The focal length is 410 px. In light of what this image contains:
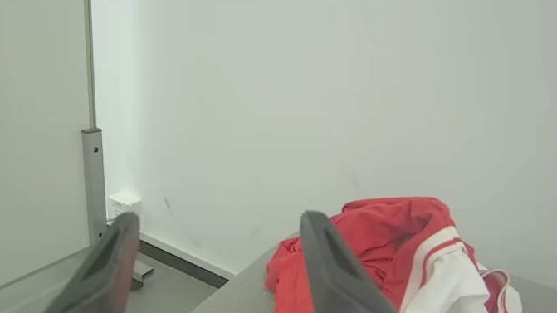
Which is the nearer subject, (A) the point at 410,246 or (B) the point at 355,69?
(A) the point at 410,246

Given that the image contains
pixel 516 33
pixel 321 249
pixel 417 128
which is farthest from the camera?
pixel 417 128

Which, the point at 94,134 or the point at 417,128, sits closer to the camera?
the point at 417,128

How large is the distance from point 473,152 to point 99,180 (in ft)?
2.44

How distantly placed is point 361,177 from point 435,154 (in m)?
0.13

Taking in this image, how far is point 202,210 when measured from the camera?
36.50 inches

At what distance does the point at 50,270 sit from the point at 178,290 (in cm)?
30.5

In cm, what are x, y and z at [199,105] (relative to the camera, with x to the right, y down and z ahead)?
(-17.4, -11.2, 89.2)

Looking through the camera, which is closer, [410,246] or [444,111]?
[410,246]

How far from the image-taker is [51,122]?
2.521ft

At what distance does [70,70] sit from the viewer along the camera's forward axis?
796 millimetres

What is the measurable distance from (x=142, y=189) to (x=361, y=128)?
22.85 inches

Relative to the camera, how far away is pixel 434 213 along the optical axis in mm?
327

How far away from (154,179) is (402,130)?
0.59 meters

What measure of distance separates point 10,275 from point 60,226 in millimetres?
145

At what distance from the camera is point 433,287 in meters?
0.29

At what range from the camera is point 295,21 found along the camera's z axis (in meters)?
0.78

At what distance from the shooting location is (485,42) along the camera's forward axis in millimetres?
655

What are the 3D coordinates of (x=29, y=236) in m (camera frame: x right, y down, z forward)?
(-0.516, 0.161, 0.747)

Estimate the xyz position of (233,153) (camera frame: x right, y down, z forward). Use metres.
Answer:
(-0.097, -0.007, 0.868)

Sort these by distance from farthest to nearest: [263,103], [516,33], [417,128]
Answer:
[263,103] → [417,128] → [516,33]

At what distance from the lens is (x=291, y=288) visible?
34.2cm

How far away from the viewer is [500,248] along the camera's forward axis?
671 mm
